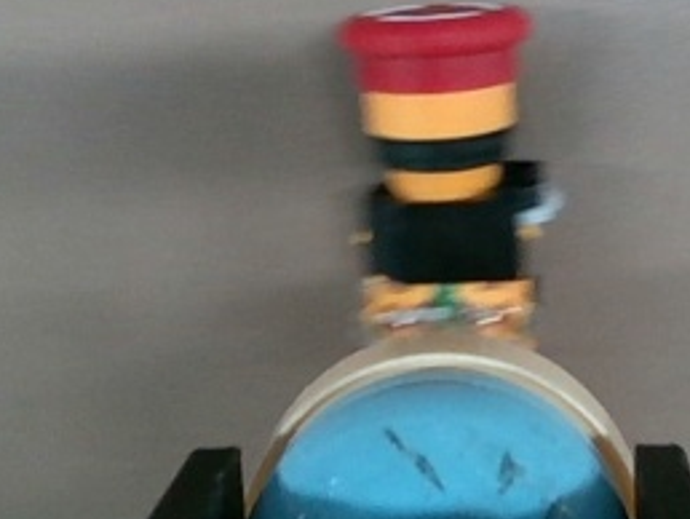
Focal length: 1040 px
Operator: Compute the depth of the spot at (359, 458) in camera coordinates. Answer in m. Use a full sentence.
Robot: The spot at (359, 458) sits 0.146 m from the camera.
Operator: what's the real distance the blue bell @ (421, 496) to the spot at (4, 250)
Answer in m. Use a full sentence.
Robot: The 3D distance between the blue bell @ (421, 496) and the spot at (4, 250) comes to 0.147 m.
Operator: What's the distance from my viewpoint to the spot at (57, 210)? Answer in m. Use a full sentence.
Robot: Relative to the camera, the spot at (57, 210) sits at a depth of 0.249 m.
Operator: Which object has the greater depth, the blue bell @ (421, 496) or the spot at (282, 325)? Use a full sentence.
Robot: Of the blue bell @ (421, 496) and the spot at (282, 325), the one farther from the camera is the spot at (282, 325).
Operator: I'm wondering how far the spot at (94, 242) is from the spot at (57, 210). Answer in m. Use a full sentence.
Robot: The actual distance between the spot at (57, 210) and the spot at (94, 242) is close to 0.011 m.
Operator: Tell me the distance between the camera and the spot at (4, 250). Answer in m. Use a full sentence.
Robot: The distance between the lens and the spot at (4, 250) is 0.254 m.
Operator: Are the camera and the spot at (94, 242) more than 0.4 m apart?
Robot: Nope.
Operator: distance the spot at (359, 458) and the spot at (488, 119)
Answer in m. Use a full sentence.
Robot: The straight-line distance between the spot at (359, 458) and the spot at (488, 119) is 0.080 m.
